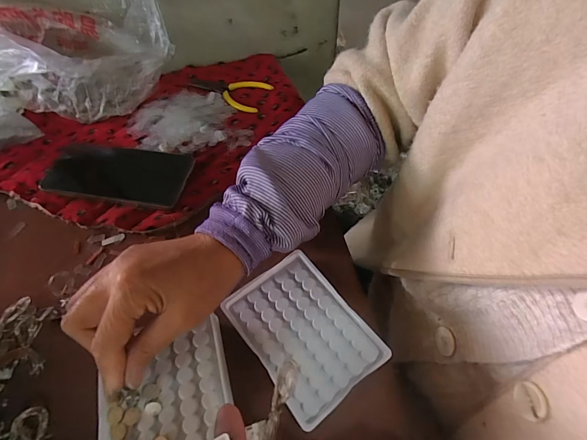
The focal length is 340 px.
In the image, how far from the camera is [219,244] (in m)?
0.262

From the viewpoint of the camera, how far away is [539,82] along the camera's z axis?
0.202 m

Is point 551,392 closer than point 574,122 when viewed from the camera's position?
No

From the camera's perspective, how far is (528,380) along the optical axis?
22.0 cm

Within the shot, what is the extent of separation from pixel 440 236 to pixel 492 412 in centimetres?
13.0

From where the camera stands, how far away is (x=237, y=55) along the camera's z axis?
1.768 feet

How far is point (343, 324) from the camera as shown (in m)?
0.307

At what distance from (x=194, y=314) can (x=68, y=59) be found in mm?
358

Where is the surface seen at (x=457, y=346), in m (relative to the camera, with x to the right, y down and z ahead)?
(0.141, 0.109, 0.294)

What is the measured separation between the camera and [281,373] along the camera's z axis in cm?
28.8

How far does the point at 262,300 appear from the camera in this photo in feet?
1.057

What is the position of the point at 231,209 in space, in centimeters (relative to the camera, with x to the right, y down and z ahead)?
(-5.0, -0.9, 28.0)

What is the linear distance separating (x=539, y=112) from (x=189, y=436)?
316mm

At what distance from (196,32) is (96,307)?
417 mm

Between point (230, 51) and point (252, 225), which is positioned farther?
point (230, 51)

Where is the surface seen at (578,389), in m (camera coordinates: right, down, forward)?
(0.160, 0.095, 0.192)

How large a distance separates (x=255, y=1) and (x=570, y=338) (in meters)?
0.519

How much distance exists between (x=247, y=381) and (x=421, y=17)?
1.121 ft

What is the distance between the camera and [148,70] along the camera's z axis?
1.508ft

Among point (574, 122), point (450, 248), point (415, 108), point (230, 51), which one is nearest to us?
point (574, 122)

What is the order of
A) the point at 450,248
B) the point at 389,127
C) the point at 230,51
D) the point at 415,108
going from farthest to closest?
1. the point at 230,51
2. the point at 389,127
3. the point at 415,108
4. the point at 450,248

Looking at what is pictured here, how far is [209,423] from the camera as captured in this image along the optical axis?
25.0 centimetres

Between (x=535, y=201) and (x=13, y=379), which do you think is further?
(x=13, y=379)
